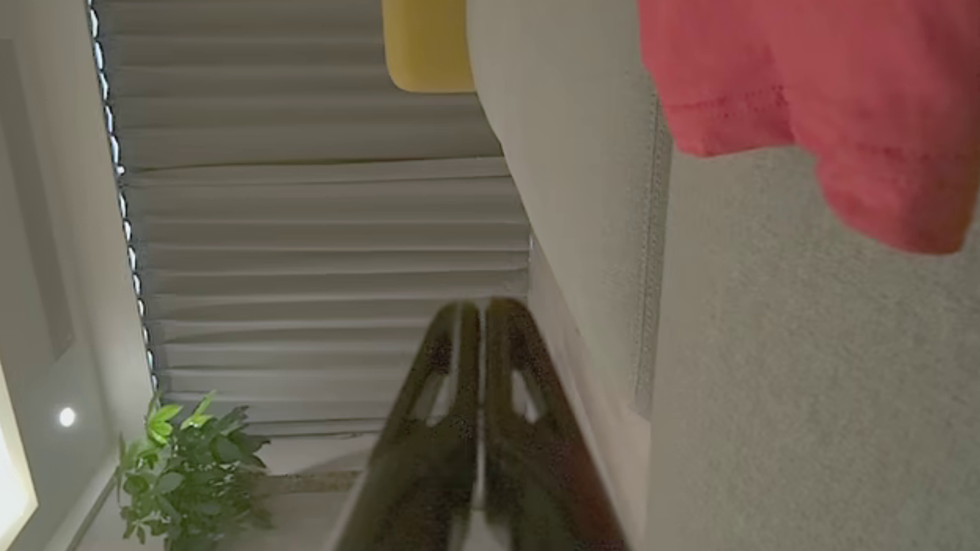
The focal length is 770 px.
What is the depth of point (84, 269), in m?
3.903
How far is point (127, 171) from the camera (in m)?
3.755
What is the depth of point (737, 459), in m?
0.284
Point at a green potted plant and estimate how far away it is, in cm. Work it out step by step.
Pixel: (190, 470)
Edge pixels: (125, 537), (248, 434)
Apparent size = √((248 − 125)² + (537 − 434)²) = 160 px
Actual size ≈ 71.4 cm
Distance from the camera = focal length × actual size ÷ apparent size = 770 × 71.4 ÷ 160 = 343.6 cm
